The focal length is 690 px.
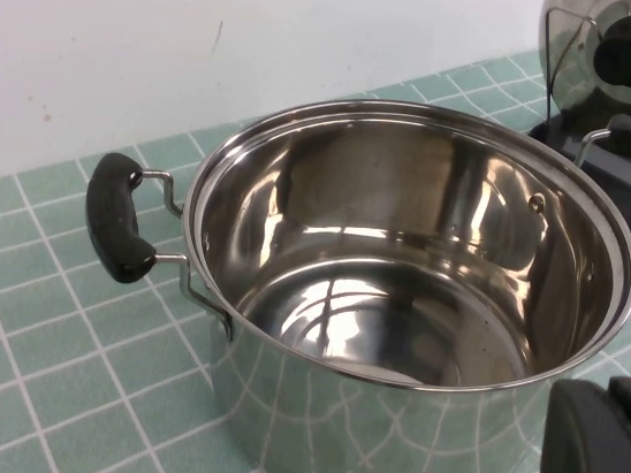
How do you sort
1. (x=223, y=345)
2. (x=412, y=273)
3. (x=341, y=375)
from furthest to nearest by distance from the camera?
(x=412, y=273) > (x=223, y=345) > (x=341, y=375)

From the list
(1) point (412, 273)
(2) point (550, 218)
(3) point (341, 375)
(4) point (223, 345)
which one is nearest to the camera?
(3) point (341, 375)

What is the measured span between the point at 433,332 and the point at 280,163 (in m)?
0.149

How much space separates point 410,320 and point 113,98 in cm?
30.3

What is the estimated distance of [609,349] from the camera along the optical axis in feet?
1.500

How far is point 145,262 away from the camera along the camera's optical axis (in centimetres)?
28.2

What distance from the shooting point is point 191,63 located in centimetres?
59.6

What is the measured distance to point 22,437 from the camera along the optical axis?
0.388m

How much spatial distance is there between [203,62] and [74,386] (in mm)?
306

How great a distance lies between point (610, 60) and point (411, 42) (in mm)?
248

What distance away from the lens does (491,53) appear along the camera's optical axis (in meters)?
0.786

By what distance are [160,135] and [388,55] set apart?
0.842 ft

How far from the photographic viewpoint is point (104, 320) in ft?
1.493

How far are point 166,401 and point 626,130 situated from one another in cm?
30.5

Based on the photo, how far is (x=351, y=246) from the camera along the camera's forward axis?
1.575ft

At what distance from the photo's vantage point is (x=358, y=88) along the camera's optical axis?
0.722m

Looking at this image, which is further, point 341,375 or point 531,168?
point 531,168

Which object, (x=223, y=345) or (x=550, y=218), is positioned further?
(x=550, y=218)

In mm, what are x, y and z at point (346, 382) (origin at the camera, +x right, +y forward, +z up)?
(12, 271, -57)

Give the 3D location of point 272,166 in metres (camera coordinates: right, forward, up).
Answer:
(-0.026, 0.424, 0.043)

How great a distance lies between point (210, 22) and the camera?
1.913 ft

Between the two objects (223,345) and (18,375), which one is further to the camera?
(18,375)

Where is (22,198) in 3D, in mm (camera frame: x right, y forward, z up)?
(-224, 542, 29)
